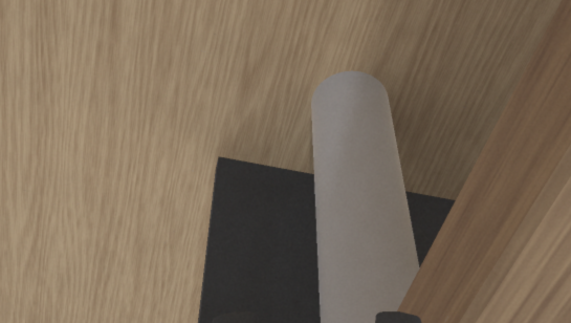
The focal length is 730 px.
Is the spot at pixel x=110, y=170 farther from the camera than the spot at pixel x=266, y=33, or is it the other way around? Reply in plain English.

The spot at pixel x=110, y=170 is the farther one.

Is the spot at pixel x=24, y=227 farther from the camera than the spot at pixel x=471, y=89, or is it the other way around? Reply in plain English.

The spot at pixel x=24, y=227 is the farther one.

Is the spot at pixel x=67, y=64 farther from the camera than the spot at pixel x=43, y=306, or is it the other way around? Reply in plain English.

The spot at pixel x=43, y=306 is the farther one.

